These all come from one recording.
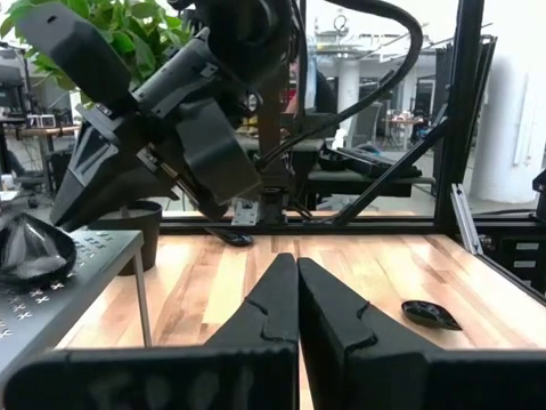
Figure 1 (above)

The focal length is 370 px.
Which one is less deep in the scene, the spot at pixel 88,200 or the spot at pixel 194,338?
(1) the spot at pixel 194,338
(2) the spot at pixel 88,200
2
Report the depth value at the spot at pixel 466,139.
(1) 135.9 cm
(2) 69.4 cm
2
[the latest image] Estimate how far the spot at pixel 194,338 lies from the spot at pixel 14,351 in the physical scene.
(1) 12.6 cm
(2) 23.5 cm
2
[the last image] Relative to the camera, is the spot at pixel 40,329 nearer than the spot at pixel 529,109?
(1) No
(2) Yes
2
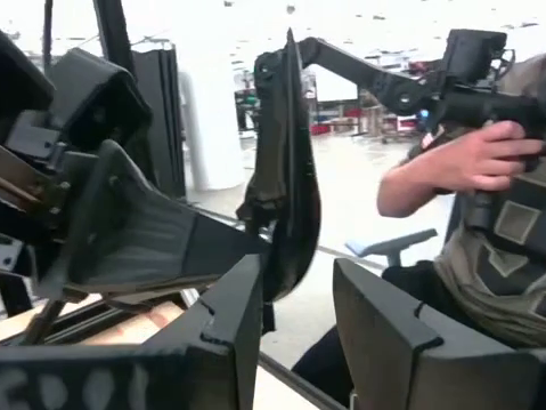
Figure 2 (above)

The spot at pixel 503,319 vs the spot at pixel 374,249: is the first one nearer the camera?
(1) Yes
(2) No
1
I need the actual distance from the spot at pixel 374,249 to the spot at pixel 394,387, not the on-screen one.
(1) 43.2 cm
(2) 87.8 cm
2
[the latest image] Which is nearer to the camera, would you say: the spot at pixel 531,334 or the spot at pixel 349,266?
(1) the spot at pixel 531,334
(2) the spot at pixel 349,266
2
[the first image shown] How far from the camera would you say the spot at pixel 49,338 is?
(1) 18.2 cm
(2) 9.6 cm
1
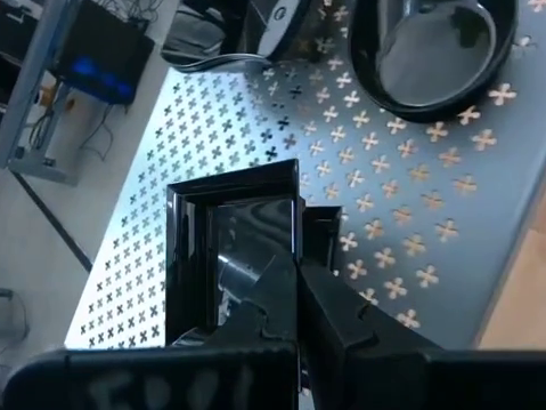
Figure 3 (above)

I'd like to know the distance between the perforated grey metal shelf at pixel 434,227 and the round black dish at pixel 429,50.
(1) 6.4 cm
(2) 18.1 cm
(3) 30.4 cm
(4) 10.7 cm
1
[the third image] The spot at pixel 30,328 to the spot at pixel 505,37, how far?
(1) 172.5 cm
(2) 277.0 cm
2
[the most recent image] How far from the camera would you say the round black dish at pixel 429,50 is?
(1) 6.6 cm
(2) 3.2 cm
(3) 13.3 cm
3
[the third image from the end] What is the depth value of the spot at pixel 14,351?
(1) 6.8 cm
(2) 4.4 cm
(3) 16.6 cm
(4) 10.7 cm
3
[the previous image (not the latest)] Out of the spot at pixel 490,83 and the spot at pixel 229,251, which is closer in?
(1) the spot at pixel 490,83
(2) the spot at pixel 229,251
2
